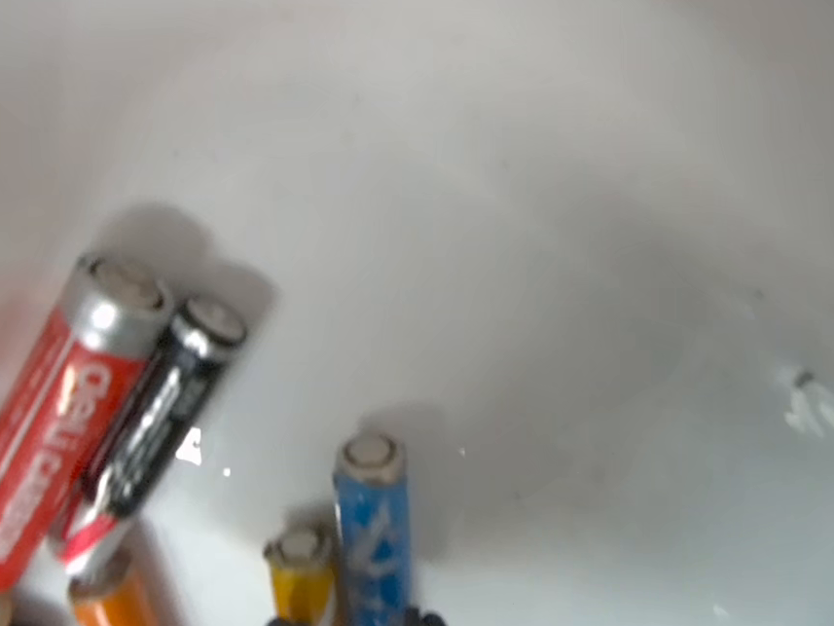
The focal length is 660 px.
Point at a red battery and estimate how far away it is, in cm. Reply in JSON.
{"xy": [108, 318], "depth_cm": 8.5}
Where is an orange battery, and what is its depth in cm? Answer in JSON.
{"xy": [303, 554], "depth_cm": 10.1}
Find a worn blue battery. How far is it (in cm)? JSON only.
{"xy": [367, 477], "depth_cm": 9.5}
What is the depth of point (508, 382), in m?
0.10
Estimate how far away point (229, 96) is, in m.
0.09
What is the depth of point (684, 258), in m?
0.09
